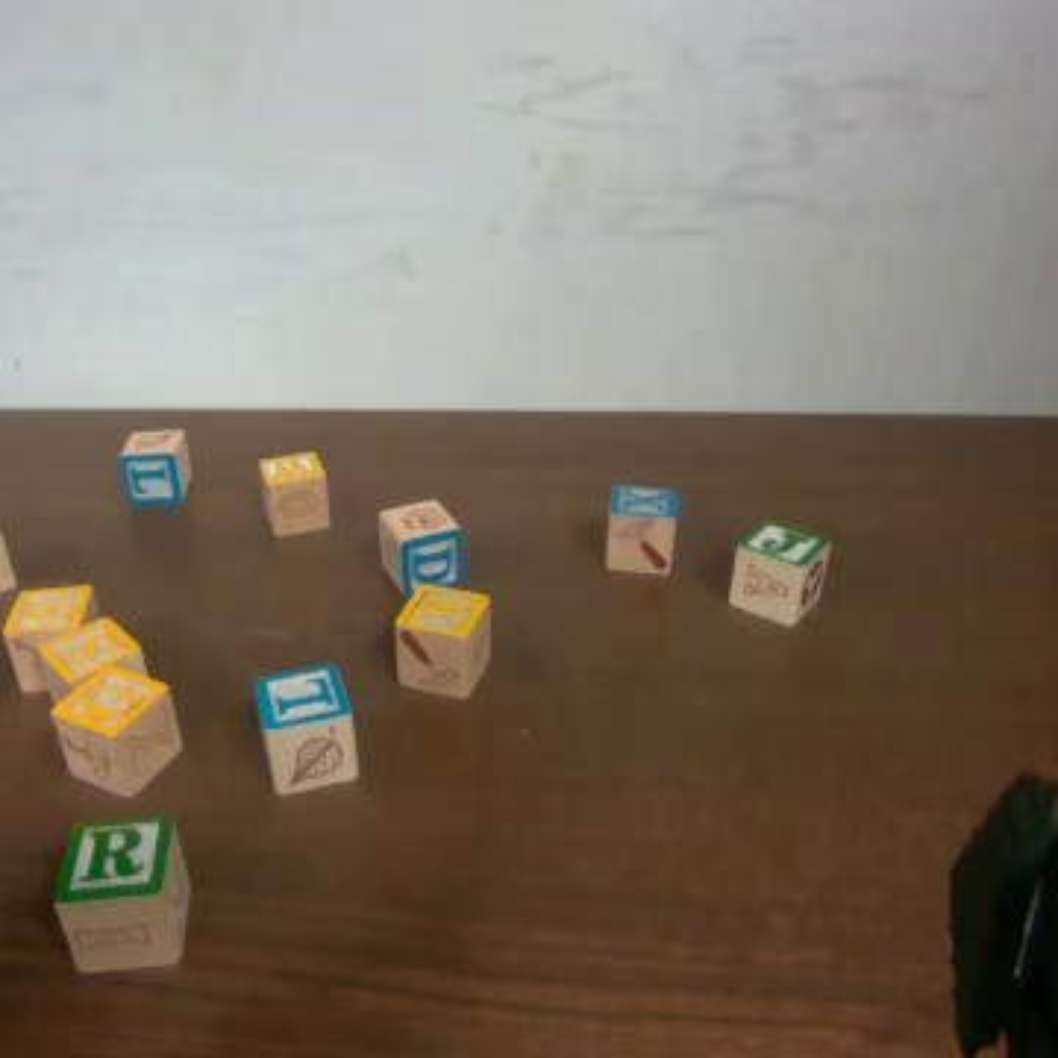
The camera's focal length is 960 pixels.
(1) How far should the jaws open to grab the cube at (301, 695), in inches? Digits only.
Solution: 1.1
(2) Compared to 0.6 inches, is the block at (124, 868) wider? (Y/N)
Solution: Y
